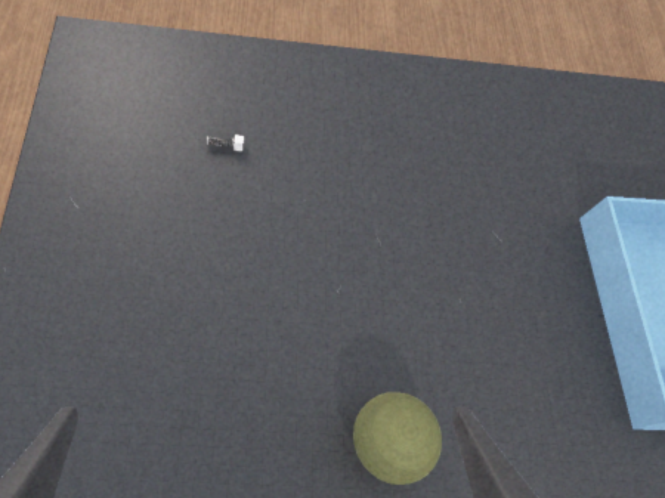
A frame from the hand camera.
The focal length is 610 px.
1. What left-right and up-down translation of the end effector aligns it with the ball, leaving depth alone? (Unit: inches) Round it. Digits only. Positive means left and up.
[-3, -8]
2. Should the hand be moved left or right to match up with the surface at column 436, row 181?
right
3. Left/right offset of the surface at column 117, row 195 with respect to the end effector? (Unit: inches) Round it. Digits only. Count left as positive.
5
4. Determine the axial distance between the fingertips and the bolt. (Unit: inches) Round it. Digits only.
16
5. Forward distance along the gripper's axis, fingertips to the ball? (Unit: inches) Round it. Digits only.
7
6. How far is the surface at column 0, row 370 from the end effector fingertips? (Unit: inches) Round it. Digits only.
14
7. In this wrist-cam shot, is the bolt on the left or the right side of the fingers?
left
